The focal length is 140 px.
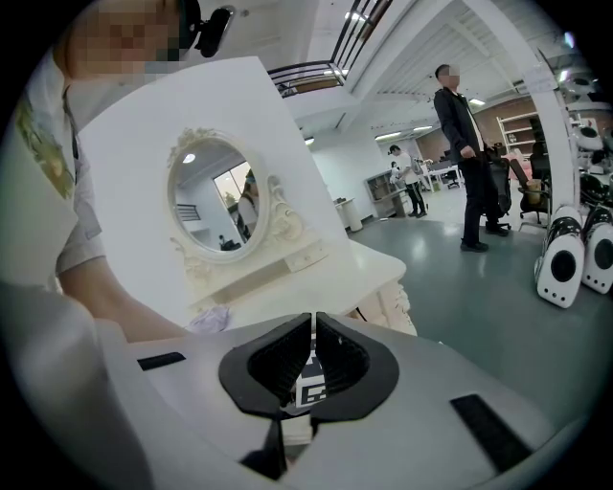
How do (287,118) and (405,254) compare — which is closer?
(287,118)

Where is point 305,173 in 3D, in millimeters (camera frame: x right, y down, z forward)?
(-25, -335, 650)

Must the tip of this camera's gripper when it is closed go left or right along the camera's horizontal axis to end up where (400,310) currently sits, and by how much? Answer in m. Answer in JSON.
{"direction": "right", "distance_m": 0.272}

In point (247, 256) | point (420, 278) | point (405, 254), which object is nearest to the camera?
point (247, 256)

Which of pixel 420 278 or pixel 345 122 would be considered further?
pixel 345 122

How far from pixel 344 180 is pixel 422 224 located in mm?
1984

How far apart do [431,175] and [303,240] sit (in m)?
5.414

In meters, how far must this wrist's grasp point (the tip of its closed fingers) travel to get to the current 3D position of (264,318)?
0.347

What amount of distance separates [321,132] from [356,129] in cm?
103.0

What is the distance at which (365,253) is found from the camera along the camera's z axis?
18.55 inches

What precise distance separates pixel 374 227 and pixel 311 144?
7.922 ft

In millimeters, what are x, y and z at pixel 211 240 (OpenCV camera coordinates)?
(-502, -18, 654)

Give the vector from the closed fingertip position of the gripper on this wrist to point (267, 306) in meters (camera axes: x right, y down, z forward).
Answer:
(-0.131, 0.150, 0.332)

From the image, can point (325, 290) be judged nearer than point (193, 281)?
Yes

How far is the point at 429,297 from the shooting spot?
0.947 meters

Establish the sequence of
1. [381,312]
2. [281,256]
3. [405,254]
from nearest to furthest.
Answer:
[381,312] < [281,256] < [405,254]

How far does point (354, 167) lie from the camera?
129.06 inches

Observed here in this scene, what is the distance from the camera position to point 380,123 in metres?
3.342

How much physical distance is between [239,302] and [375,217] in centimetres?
373.5

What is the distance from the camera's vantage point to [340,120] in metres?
2.658

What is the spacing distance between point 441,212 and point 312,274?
3.376 m

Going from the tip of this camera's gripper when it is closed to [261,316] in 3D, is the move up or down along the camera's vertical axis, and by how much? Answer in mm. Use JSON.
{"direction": "down", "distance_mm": 165}

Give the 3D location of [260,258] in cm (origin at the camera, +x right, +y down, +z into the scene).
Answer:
(-23.3, 6.8, 65.2)

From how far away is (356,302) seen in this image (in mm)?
301

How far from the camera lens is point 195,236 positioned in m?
0.617

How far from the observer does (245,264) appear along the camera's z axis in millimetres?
651

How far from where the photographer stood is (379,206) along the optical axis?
3.445 metres
